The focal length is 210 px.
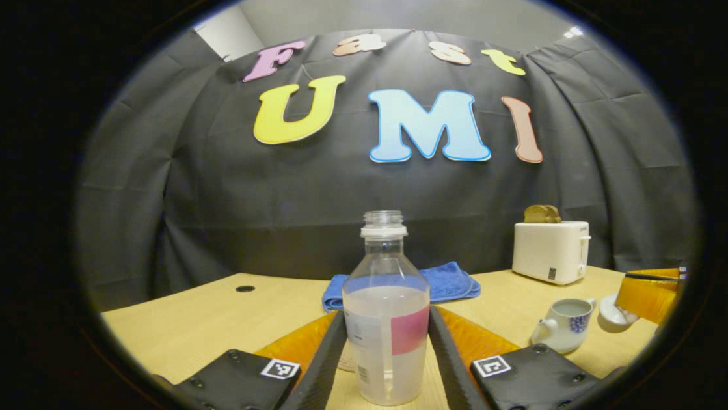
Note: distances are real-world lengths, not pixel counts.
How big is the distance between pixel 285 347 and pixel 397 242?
0.324ft

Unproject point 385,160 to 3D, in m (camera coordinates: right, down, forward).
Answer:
(0.058, -0.141, 0.561)

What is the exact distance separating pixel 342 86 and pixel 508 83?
0.698 metres

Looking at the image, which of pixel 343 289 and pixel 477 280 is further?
pixel 477 280

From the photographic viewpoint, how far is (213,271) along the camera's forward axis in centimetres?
60.9

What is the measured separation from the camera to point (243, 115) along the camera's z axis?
643 millimetres

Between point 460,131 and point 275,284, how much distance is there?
0.781 meters

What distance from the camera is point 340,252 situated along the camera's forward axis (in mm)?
577

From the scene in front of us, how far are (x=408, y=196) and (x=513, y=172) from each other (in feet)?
1.244

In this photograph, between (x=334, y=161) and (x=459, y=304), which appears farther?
(x=334, y=161)

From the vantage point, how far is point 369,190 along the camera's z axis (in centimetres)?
56.9

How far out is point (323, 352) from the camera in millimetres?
78

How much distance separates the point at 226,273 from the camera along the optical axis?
0.614 meters

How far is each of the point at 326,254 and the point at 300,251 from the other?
8.3 centimetres

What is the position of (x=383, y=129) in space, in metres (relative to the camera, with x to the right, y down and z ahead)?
(0.053, -0.253, 0.570)

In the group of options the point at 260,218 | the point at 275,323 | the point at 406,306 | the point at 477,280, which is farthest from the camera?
the point at 260,218

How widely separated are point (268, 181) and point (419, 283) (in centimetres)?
60.7

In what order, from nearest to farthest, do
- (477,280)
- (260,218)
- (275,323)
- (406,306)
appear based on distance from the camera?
(406,306)
(275,323)
(477,280)
(260,218)

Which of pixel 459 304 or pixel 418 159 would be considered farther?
pixel 418 159

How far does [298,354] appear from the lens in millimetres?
74

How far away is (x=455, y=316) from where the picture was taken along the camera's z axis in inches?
4.22

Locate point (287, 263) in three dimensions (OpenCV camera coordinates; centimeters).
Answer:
(-24.3, 20.5, 59.7)

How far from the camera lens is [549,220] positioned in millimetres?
385
